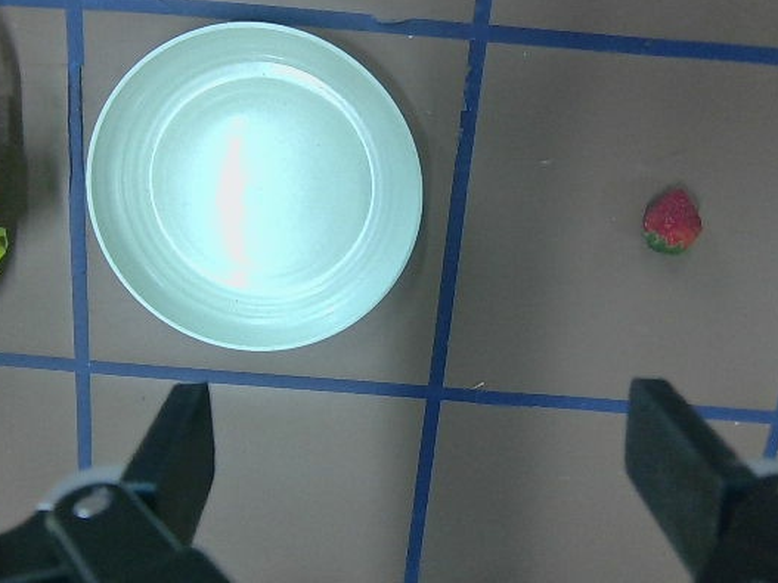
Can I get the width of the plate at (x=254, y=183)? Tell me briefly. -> From the image, the width of the plate at (x=254, y=183) is estimated at 19.6 cm.
